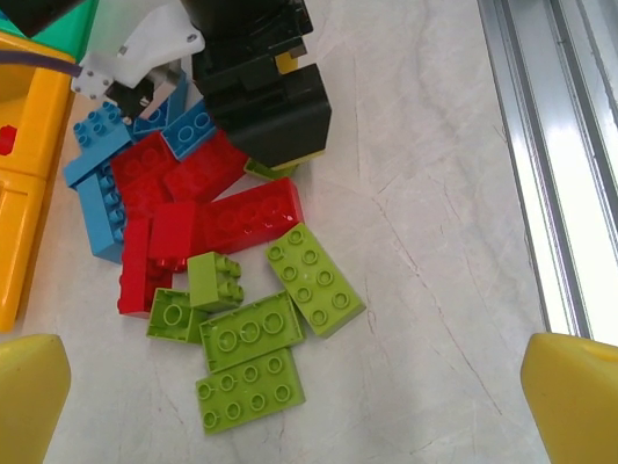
Q1. Which way does the metal rail at 576,139 slide in the picture if it's pulled away from the red bricks at 218,214, right or left?
A) left B) right
A1. B

Q2. To slide the metal rail at 576,139 away from the red bricks at 218,214, which way should I push it, left or right, from the camera's view?
A) left B) right
A2. B

